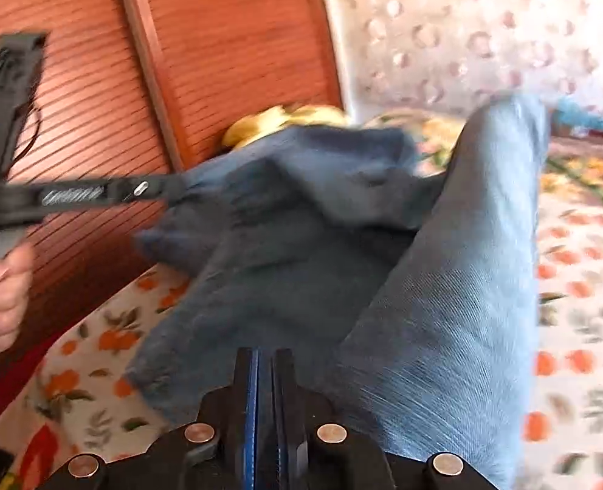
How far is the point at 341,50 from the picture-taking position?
2.105 metres

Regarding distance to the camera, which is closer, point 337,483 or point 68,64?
point 337,483

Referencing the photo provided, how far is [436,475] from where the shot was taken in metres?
0.064

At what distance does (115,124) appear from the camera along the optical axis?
0.676m

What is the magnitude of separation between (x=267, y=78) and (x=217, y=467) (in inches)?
40.94

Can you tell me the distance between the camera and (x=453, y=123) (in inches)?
50.72

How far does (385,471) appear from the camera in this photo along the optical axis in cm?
6.4

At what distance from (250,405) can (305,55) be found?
1.184 metres

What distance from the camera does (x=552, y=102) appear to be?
5.079 feet

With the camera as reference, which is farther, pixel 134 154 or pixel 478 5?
pixel 478 5

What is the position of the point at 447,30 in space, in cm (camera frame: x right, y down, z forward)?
(80.0, -115.0, 167.2)

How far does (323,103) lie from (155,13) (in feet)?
2.248

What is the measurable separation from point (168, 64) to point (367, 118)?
1.787 m

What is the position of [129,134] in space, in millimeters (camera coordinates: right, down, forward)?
(-356, -238, 706)

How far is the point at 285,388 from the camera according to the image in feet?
0.314

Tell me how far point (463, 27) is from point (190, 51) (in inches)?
61.91

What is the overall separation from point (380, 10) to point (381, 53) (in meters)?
0.270

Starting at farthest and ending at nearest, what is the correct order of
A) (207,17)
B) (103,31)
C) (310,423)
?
(207,17), (103,31), (310,423)

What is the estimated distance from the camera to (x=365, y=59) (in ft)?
6.758

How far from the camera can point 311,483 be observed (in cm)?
6.7

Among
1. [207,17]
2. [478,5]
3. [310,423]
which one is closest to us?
[310,423]

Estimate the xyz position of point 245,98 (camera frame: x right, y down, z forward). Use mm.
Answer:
(-139, -384, 928)

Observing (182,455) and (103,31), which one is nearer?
(182,455)
